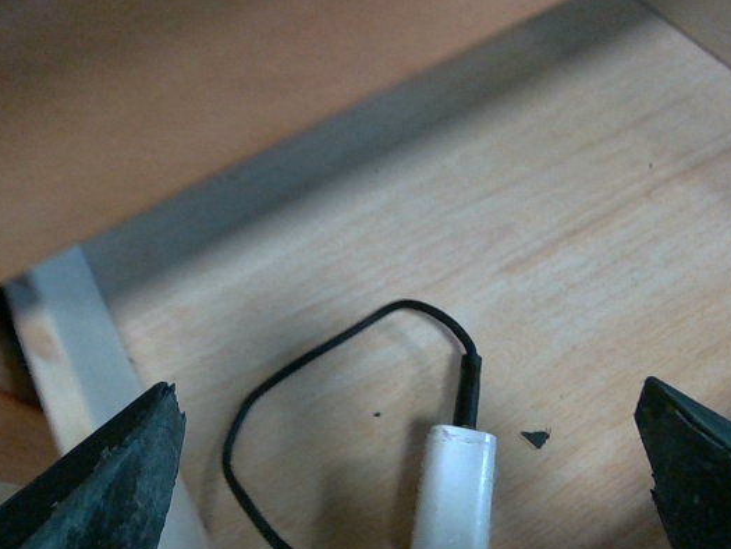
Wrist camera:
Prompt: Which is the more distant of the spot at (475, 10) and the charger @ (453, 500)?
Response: The charger @ (453, 500).

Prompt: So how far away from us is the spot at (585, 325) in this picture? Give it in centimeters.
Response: 24.2 centimeters.

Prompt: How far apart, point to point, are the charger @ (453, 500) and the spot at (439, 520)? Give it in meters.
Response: 0.008 meters.

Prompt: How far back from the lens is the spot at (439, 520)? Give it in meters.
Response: 0.174 meters.

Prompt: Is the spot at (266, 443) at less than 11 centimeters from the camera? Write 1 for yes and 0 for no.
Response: 0

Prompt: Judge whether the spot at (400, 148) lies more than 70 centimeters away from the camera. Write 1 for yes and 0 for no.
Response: 0

